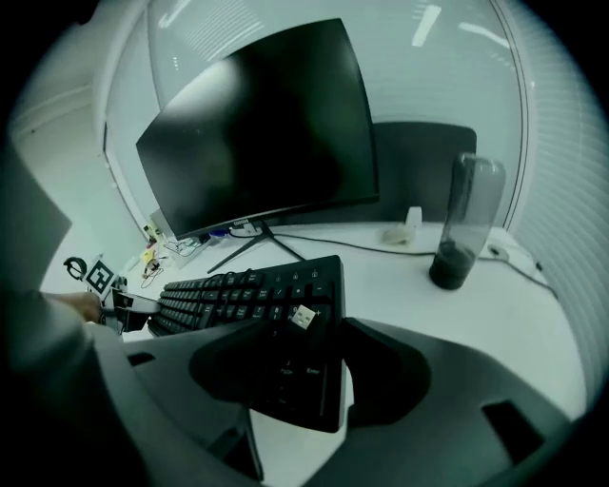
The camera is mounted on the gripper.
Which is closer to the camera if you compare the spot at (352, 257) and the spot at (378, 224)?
the spot at (352, 257)
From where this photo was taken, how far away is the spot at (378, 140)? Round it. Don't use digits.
twenty-five centimetres
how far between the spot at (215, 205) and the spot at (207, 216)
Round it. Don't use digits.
five centimetres
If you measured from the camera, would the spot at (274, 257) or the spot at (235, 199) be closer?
the spot at (235, 199)
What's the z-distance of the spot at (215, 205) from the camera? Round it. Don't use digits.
thirty-one centimetres
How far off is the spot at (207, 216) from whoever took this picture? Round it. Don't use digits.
thirty-three centimetres
